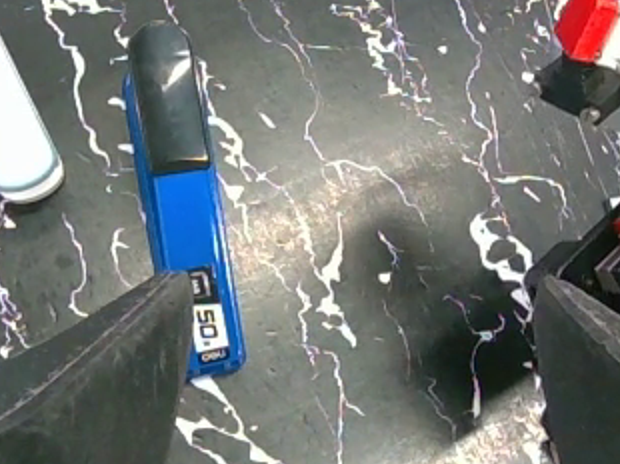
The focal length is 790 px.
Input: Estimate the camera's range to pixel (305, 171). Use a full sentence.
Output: The camera sees pixel (305, 171) at a depth of 383 mm.
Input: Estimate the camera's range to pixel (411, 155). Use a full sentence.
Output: The camera sees pixel (411, 155) at a depth of 393 mm.
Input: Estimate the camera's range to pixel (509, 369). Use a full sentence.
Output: The camera sees pixel (509, 369) at a depth of 380 mm.
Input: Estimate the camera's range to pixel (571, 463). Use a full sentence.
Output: The camera sees pixel (571, 463) at a depth of 120 mm.
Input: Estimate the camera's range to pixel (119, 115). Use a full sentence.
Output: The camera sees pixel (119, 115) at a depth of 374 mm.
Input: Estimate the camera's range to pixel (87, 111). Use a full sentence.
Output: The camera sees pixel (87, 111) at a depth of 372 mm.
